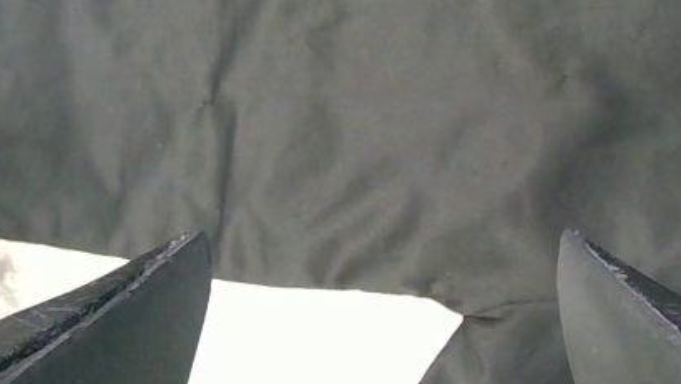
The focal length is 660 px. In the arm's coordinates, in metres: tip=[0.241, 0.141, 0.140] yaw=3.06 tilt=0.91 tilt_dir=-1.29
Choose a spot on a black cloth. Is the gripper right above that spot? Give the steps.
Black cloth: at (384, 30)
Going straight down, the gripper lands at: (530, 202)
Gap right in the picture ≈ -0.065 m
Gap up in the picture ≈ 0.074 m
Picture right, in the arm's axes = (cos(yaw), sin(yaw)) = (cos(3.06), sin(3.06)) = (-0.997, 0.082)
Picture up, in the arm's axes = (-sin(yaw), cos(yaw)) = (-0.082, -0.997)
Move = gap right × picture right + gap up × picture up = -0.065 × (-0.997, 0.082) + 0.074 × (-0.082, -0.997) = (0.059, -0.079) m
New position = tip + move = (0.241, 0.141) + (0.059, -0.079) = (0.300, 0.062) m
Length of the move = √(0.059² + (-0.079)²) = 0.099 m
Lined up (within 0.02 m)? 0.099 ≥ 0.02, so no
